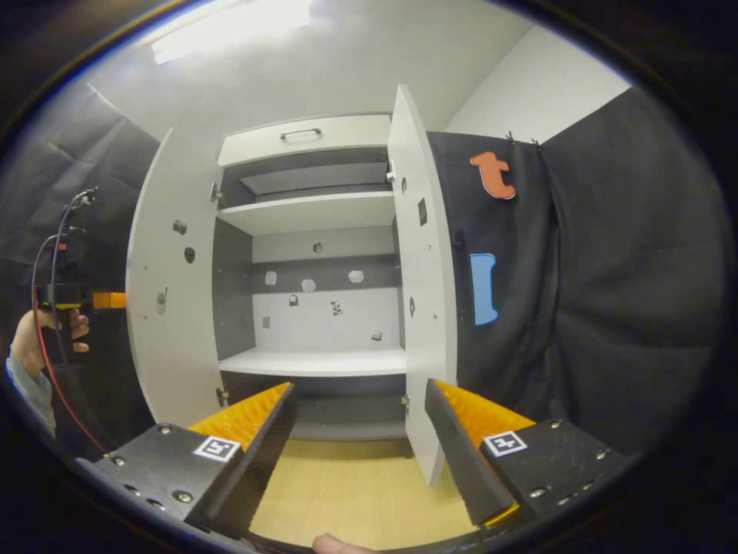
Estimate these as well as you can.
What's the camera's distance to the point at (486, 338)? Round it.
Answer:
Estimated at 35 inches.
What's the camera's distance to the point at (254, 170)? Round it.
Answer:
Estimated at 25 inches.
What's the camera's distance to the point at (403, 445)? Round it.
Answer:
Estimated at 22 inches.
What's the camera's distance to the point at (305, 325)? Round it.
Answer:
Estimated at 33 inches.
